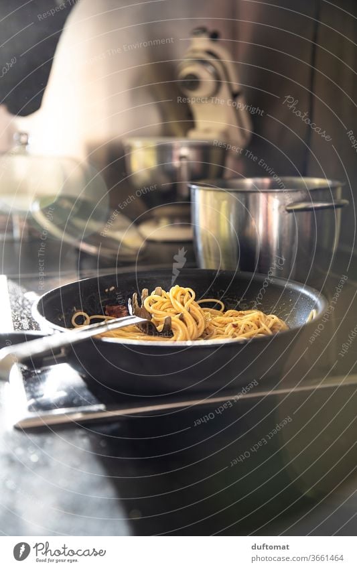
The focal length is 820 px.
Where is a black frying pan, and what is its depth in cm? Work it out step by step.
Pixel: (173, 355)
Edges: (40, 323), (317, 323)
Size in the image = 317 - 40 = 277 px
True size ≈ 25.9 cm
Depth = focal length * true size / size in the image = 820 * 25.9 / 277 = 76.7 cm
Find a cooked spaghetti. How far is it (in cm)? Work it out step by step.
Pixel: (192, 319)
Edges: (74, 315), (284, 323)
Size in the image = sqrt((284 - 74)^2 + (323 - 315)^2) = 210 px
True size ≈ 21.4 cm
Depth = focal length * true size / size in the image = 820 * 21.4 / 210 = 83.6 cm
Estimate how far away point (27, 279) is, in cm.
93.9
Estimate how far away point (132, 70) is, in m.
0.879
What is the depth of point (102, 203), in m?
0.943
